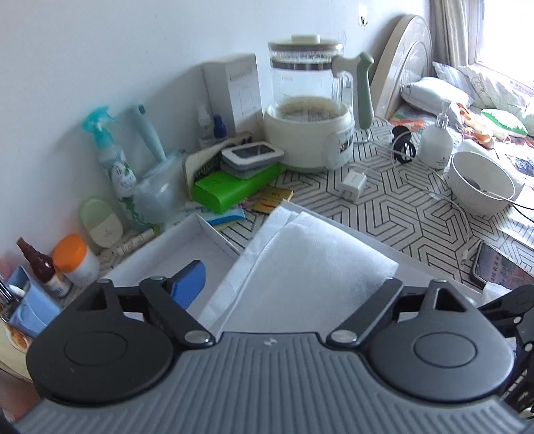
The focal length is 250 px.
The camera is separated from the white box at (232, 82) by 367 mm.
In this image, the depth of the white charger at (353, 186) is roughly 377 mm.
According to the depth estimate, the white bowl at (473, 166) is 353 mm from the camera.
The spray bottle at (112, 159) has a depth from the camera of 302 mm.
